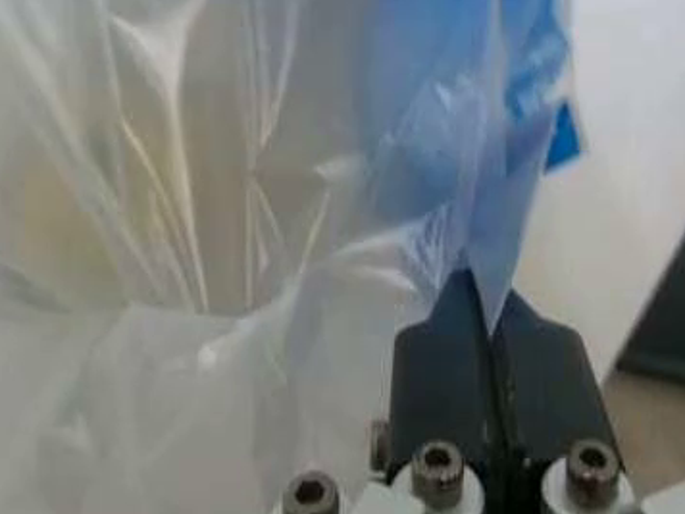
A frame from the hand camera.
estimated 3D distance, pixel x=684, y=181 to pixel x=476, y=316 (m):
0.619
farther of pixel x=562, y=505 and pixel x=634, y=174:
pixel x=634, y=174
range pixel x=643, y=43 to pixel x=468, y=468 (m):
0.499
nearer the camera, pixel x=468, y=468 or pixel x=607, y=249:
pixel x=468, y=468
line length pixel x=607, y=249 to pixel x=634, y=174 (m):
0.073
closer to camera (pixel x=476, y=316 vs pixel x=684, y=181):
pixel x=476, y=316
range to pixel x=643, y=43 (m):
0.501
